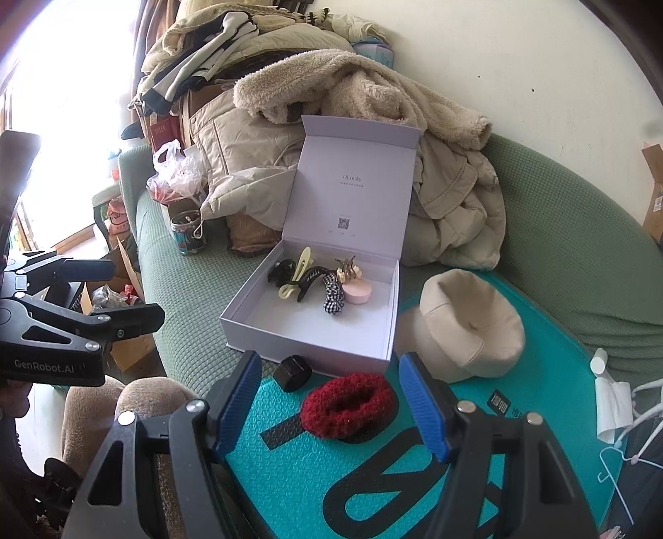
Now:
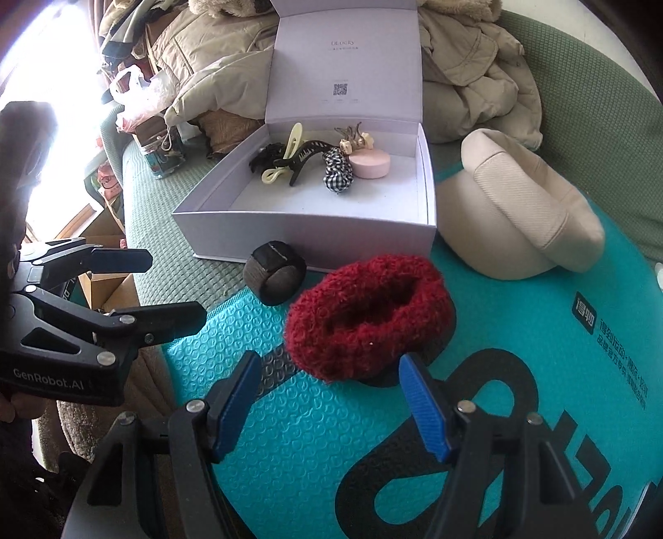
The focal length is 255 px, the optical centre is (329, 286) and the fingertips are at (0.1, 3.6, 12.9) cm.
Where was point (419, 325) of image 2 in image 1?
[373, 413]
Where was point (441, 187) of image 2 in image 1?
[403, 318]
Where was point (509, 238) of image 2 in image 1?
[442, 360]
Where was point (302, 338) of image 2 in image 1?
[314, 415]
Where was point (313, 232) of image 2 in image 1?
[315, 352]
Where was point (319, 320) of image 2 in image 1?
[323, 407]
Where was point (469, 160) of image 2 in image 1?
[423, 305]
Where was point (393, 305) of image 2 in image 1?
[361, 402]
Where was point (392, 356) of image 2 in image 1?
[358, 427]
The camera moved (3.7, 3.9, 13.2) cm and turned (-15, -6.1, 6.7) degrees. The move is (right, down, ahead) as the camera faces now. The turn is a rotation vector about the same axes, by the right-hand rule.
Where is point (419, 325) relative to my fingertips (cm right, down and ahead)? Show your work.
In image 1: (373, 413)
Lens distortion: too large to triangulate
Estimated depth ≈ 13.1 cm
Right of the camera ≈ 4.9 cm
Down from the camera ≈ 2.1 cm
Offset = (right, down, depth) - fingertips = (4.9, 2.1, 13.1) - (0.1, 3.6, 12.9) = (4.8, -1.5, 0.2) cm
Would closing now pinch that exact spot? maybe
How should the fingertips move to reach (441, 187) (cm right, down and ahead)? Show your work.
In image 1: (403, 318)
Lens distortion: too large to triangulate
Estimated depth ≈ 23.5 cm
Right of the camera ≈ 11.8 cm
Down from the camera ≈ -10.4 cm
Offset = (right, down, depth) - fingertips = (11.8, -10.4, 23.5) - (0.1, 3.6, 12.9) = (11.7, -14.0, 10.6) cm
Would closing now pinch that exact spot? no
